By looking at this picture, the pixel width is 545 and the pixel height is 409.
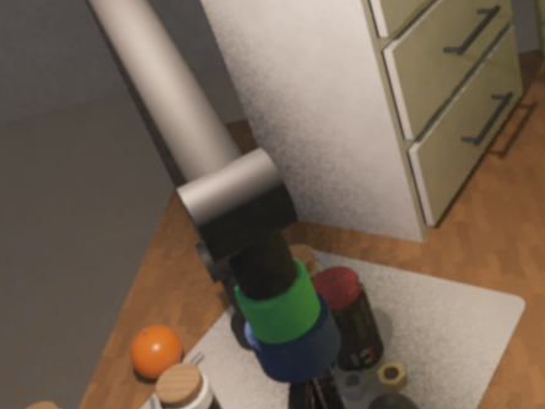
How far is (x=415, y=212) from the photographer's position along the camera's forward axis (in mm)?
976

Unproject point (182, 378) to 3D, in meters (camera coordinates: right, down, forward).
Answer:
(-0.104, 0.202, 0.757)

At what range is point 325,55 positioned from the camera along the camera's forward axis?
34.71 inches

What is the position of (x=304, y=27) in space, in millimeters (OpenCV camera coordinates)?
(45, -249, 873)

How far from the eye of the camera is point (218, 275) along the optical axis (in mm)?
859

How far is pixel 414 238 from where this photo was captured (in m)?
1.01

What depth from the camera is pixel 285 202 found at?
1.413 ft

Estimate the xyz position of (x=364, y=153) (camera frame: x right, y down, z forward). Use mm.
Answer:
(142, -80, 958)

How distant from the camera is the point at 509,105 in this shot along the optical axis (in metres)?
1.19

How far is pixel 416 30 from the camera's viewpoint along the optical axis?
2.907 feet

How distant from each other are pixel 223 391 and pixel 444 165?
48.2cm

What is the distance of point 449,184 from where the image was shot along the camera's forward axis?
1029mm

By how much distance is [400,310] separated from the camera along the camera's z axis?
2.978 ft
